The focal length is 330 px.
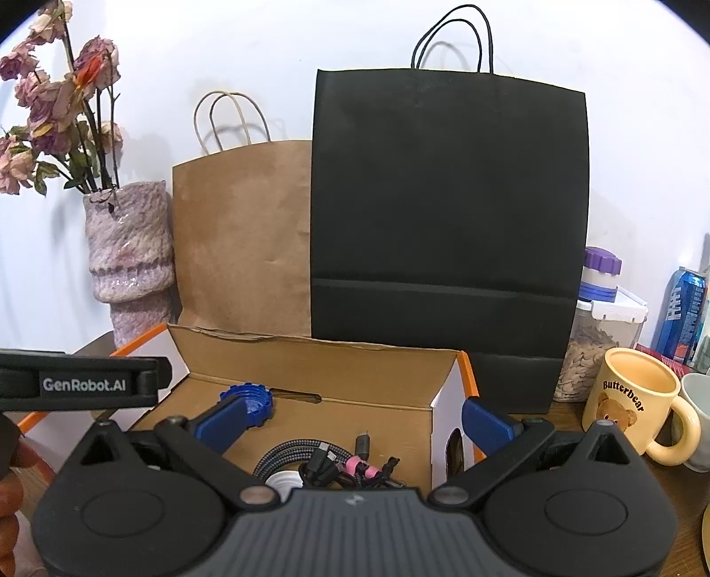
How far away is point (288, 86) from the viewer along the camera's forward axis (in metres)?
0.330

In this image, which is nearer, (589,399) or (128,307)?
(589,399)

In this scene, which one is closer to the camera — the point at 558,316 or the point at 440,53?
the point at 558,316

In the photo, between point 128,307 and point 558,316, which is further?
point 128,307

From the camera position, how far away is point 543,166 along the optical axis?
0.226 m

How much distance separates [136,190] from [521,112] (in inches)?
16.64

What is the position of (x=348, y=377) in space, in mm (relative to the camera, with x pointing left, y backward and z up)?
(8, -320, -56)

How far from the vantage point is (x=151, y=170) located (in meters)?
0.395

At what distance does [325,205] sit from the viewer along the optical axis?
0.276 meters

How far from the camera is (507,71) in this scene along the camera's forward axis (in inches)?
11.04

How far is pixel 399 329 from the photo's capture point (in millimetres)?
303

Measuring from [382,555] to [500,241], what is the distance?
0.881 feet

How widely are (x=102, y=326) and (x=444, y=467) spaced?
676mm

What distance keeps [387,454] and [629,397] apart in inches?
8.92

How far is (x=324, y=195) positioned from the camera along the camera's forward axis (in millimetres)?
273

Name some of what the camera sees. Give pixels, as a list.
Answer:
- blue can (684, 311)
- blue cap (249, 395)
- yellow bear mug (635, 409)

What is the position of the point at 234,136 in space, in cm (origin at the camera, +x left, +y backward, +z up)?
(16.0, -36.5, 24.3)

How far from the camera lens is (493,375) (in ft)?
0.987
